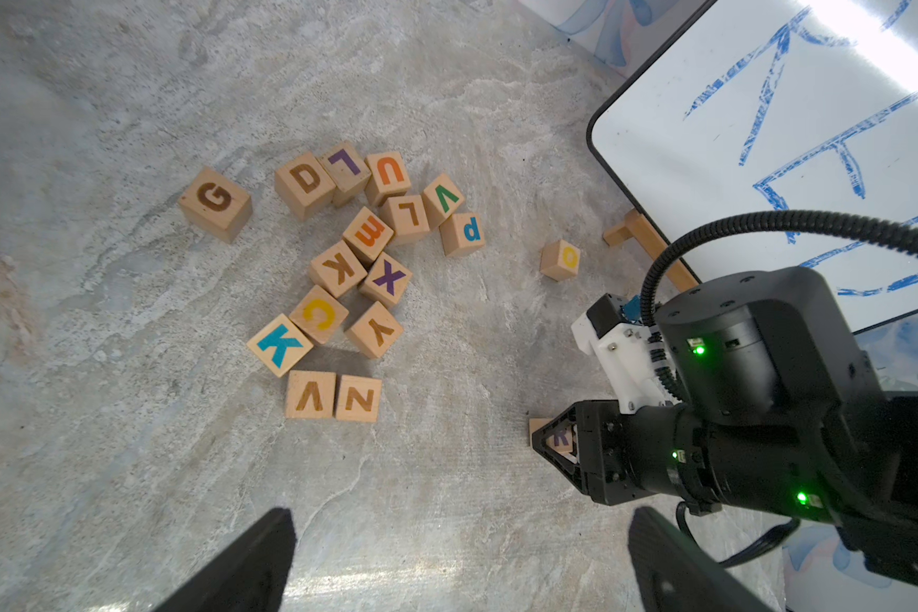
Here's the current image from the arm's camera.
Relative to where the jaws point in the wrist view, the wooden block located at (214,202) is 50 millimeters up.
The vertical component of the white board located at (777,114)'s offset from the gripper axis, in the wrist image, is 101 millimeters up.
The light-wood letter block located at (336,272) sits 205 millimeters from the gripper's fingertips.
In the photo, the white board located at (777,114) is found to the right of the gripper.
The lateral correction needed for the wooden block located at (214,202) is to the left.
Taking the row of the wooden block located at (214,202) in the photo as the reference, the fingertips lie below it.
